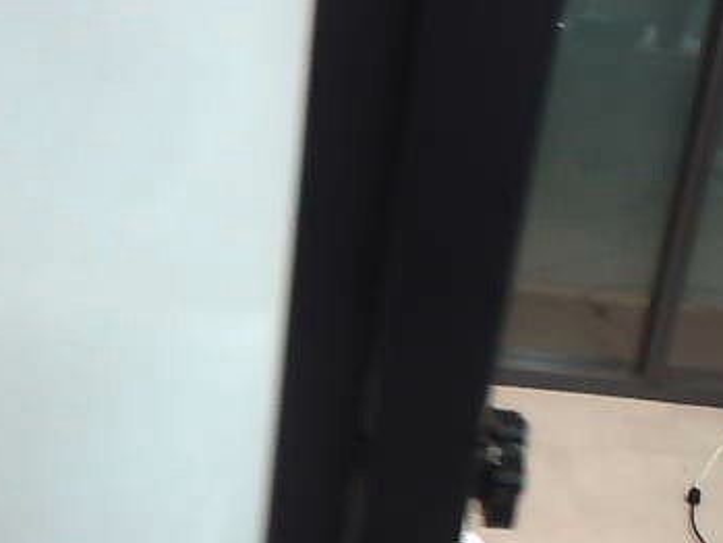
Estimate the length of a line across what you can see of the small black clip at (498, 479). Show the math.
Physical size ≈ 2.4 cm
Edge pixels: (494, 528), (505, 408)
Size in pixels = √((505 − 494)² + (528 − 408)²) = 121 px
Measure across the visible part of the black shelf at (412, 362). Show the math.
Physical size ≈ 3.7 cm
Edge pixels: (287, 344), (494, 374)
Size in pixels = √((494 − 287)² + (374 − 344)²) = 209 px
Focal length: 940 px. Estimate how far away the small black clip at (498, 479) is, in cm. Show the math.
Distance from the camera = focal length × physical size / size in pixels = 940 × 2.4 / 121 = 18.6 cm
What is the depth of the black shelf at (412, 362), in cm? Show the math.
Distance from the camera = focal length × physical size / size in pixels = 940 × 3.7 / 209 = 16.6 cm
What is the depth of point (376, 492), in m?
0.17
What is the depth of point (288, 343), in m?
0.17
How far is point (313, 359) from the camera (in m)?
0.17
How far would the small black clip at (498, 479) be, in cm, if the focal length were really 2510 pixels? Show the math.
Distance from the camera = focal length × physical size / size in pixels = 2510 × 2.4 / 121 = 49.8 cm
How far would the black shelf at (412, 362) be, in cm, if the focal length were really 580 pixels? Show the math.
Distance from the camera = focal length × physical size / size in pixels = 580 × 3.7 / 209 = 10.3 cm
